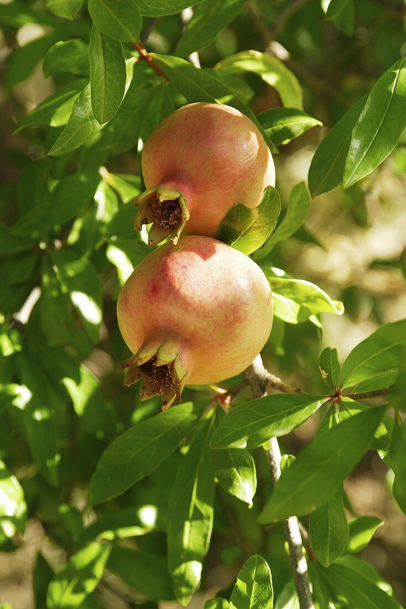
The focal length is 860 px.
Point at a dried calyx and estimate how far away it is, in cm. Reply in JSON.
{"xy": [156, 375], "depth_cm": 36.1}
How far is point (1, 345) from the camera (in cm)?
47.9
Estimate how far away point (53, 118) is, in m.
0.412
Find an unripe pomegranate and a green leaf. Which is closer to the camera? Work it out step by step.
Unripe pomegranate: at (192, 316), depth ≈ 34.4 cm
Green leaf: at (191, 514), depth ≈ 43.8 cm
Comparison: 34.4 < 43.8
Answer: unripe pomegranate
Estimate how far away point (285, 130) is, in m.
0.418
